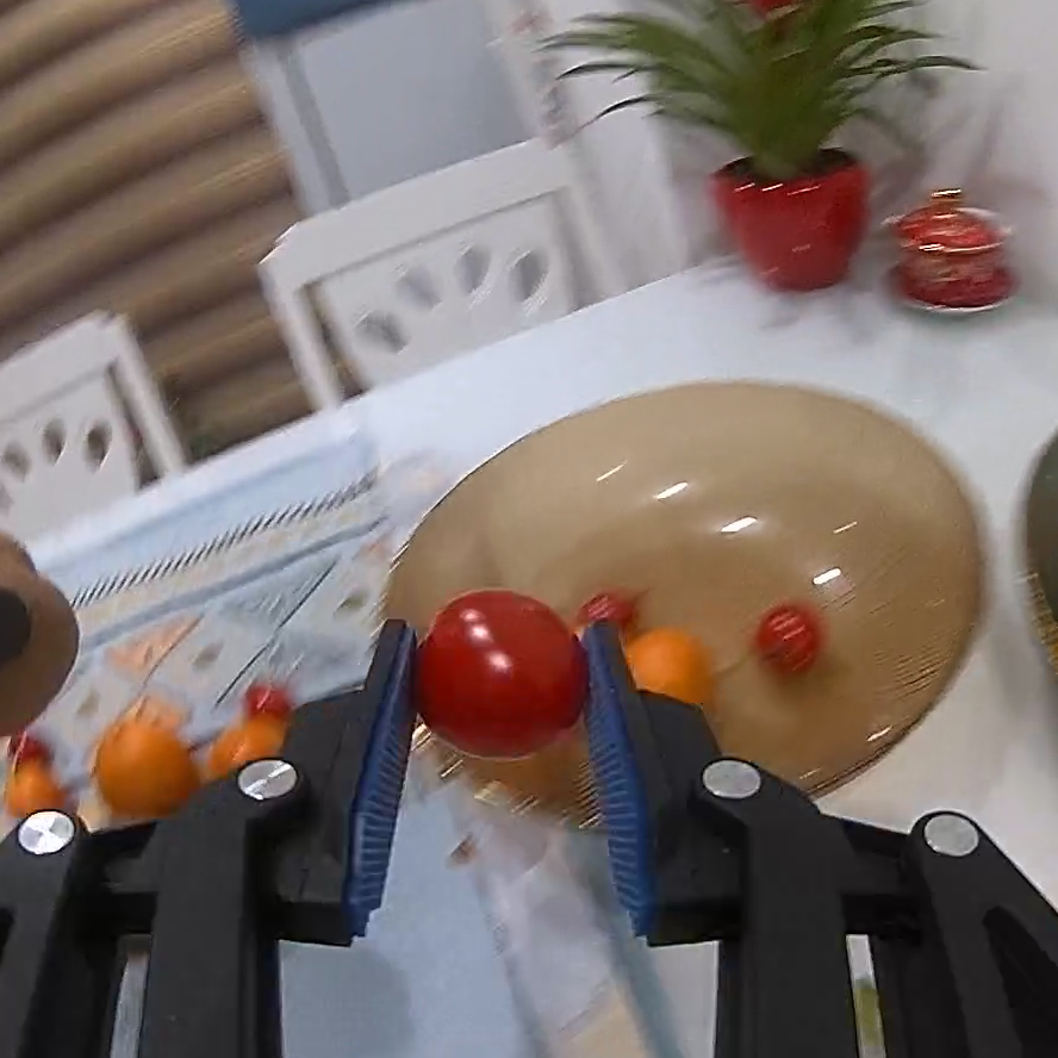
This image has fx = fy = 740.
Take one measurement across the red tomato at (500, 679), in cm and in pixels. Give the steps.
Real size ≈ 2.6 cm
Edge pixels: (497, 756), (505, 588)
Size in the image = √((505 - 497)² + (756 - 588)²) = 168 px
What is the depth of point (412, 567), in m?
0.35
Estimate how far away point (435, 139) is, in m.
1.15
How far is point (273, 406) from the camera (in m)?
1.98
